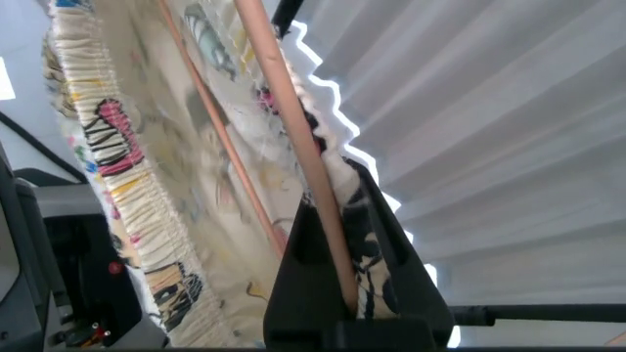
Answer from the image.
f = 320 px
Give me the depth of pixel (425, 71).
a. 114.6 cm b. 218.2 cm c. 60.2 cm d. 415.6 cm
a. 114.6 cm
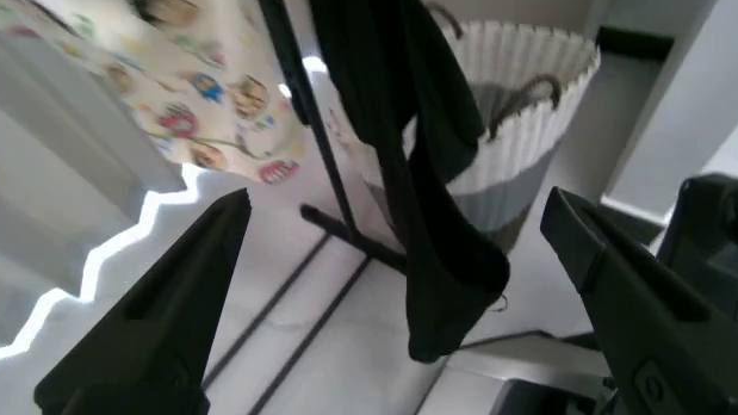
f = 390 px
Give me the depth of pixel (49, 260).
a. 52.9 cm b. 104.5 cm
b. 104.5 cm
